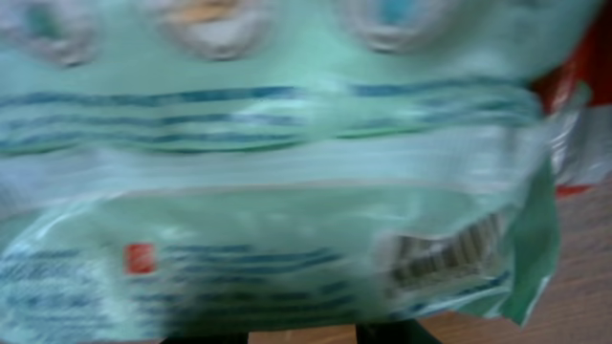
### 11 cm — is the spot at column 282, row 150 closer than that to the camera?
Yes

### So how far away from us is the spot at column 216, row 157 in this picture? (Unit: cm)
6.5 cm

### Report the depth value at the spot at column 264, row 202. (Unit: cm)
6.7 cm

### What's the distance from my viewpoint to the spot at column 350, row 297? (Unit: cm)
7.2 cm

